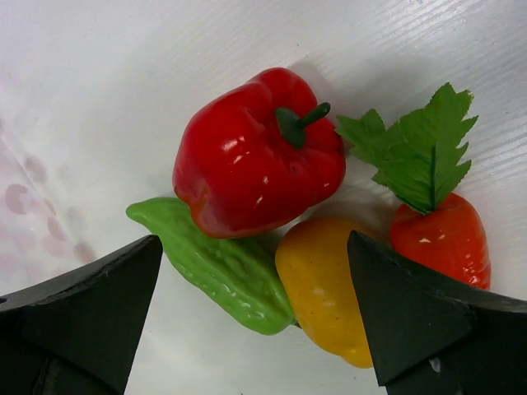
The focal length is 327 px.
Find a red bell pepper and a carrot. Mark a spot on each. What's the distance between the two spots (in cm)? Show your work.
Red bell pepper: pixel (255, 152), depth ≈ 13.6 cm
Carrot: pixel (440, 238), depth ≈ 15.2 cm
Offset in the image plane ≈ 9.5 cm
Depth offset = 15.2 - 13.6 = 1.6 cm
Straight-line distance = sqrt(offset in the image plane^2 + depth offset^2) = sqrt(9.5^2 + 1.6^2) = 9.6 cm
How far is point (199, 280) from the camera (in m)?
0.204
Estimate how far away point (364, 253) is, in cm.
12.8
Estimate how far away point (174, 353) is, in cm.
31.2
